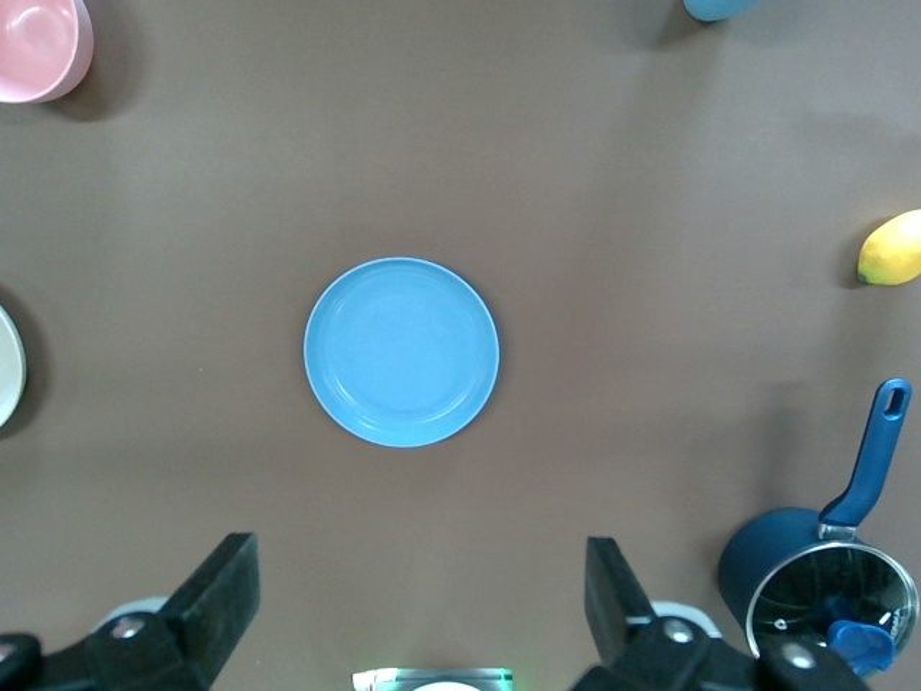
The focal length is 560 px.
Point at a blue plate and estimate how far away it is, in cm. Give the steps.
Position in the image: (400, 341)
Edges: (304, 352), (498, 352)
Size in pixels = 498 - 304 = 194 px
Real size ≈ 20.1 cm
Depth = focal length × real size / size in pixels = 560 × 20.1 / 194 = 58.0 cm
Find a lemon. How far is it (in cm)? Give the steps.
Position in the image: (890, 252)
Edges: (889, 220), (889, 284)
Size in pixels = 284 - 220 = 64 px
Real size ≈ 6.2 cm
Depth = focal length × real size / size in pixels = 560 × 6.2 / 64 = 54.2 cm
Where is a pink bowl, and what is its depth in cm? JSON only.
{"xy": [46, 35], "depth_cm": 52.7}
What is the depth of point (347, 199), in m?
0.560
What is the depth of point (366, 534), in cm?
63.9
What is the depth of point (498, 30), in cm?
52.5
